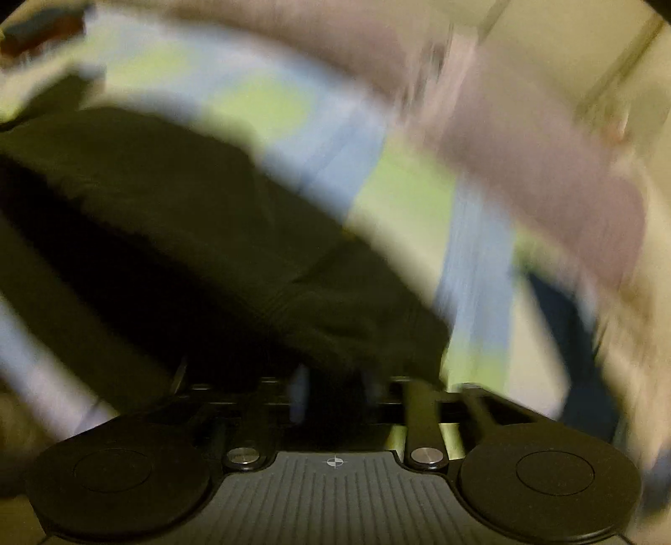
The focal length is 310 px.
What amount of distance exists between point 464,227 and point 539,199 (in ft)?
0.971

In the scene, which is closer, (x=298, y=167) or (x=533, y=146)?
(x=298, y=167)

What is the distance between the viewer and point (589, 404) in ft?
0.915

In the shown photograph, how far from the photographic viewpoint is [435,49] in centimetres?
56.3

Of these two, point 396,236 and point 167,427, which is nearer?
point 167,427

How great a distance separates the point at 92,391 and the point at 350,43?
73.3 centimetres

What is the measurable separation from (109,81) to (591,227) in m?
1.036

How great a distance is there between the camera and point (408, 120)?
0.529 meters

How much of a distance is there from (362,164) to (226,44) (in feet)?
1.564

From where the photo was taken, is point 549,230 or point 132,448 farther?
point 549,230

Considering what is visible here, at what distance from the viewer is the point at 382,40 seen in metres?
0.525

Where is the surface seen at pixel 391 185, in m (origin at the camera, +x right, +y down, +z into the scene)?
(0.079, -0.145, 0.414)

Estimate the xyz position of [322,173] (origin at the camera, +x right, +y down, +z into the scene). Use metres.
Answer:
(-0.016, -0.144, 0.371)

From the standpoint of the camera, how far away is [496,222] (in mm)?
478

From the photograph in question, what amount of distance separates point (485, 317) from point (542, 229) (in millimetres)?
378

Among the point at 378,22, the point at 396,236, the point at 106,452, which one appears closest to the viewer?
the point at 106,452

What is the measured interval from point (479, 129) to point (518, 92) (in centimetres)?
20.8

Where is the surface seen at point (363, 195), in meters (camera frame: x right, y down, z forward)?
(0.036, -0.116, 0.376)

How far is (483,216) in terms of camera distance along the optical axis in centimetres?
47.0

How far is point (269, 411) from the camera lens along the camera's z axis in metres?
0.075

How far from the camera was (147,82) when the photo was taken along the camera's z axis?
14.08 inches

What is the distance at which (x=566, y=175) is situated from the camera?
0.542 meters

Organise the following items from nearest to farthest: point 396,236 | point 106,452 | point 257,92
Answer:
point 106,452 → point 396,236 → point 257,92
